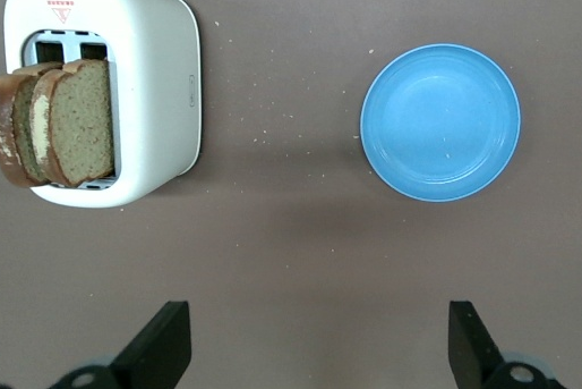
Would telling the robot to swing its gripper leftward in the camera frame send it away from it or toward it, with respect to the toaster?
Toward it.
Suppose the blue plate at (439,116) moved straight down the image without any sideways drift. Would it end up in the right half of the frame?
Yes.
